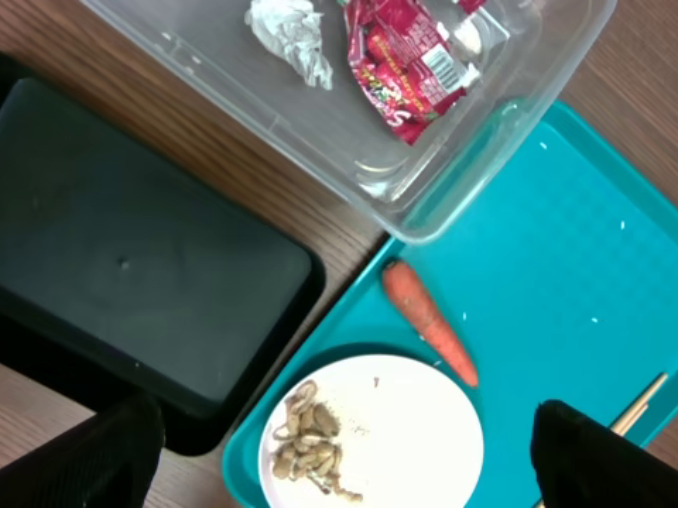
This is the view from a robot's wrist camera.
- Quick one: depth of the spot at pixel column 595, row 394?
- 40.2 centimetres.
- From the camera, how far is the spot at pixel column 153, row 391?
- 37.2 centimetres.
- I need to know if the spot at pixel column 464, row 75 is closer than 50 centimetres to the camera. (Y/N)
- Y.
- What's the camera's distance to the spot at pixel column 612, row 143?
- 36.2 centimetres.
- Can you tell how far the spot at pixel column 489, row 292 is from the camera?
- 37.6 centimetres.
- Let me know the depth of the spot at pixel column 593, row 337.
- 39.1 centimetres.
